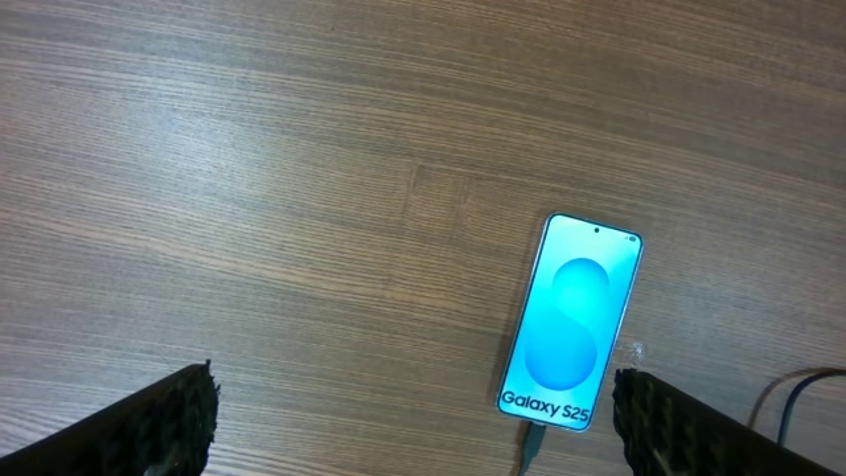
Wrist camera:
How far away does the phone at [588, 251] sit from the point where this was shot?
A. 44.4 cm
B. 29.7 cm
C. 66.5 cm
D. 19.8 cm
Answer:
B. 29.7 cm
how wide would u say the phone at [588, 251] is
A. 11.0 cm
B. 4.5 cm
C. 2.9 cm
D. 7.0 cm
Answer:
D. 7.0 cm
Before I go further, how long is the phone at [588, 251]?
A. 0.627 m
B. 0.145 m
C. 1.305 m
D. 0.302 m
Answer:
B. 0.145 m
